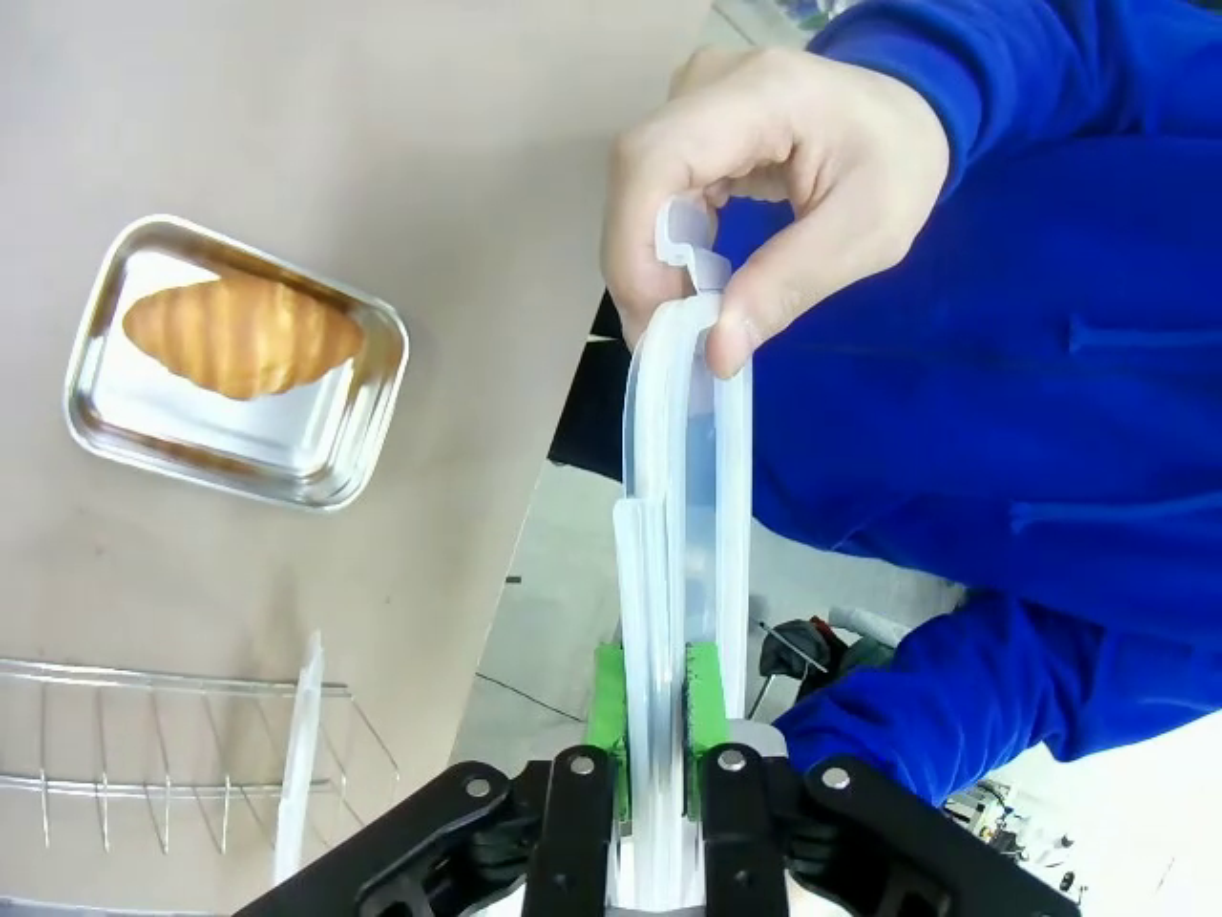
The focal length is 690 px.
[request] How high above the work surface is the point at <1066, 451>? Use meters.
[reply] 0.352
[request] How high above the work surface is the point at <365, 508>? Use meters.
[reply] 0.000
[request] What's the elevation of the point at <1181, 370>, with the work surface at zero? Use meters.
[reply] 0.412
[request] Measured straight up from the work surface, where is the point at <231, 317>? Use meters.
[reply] 0.045
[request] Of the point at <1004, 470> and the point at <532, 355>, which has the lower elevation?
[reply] point at <532, 355>
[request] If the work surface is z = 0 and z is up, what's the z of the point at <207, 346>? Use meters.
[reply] 0.039
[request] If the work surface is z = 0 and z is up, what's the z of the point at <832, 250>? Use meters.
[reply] 0.332
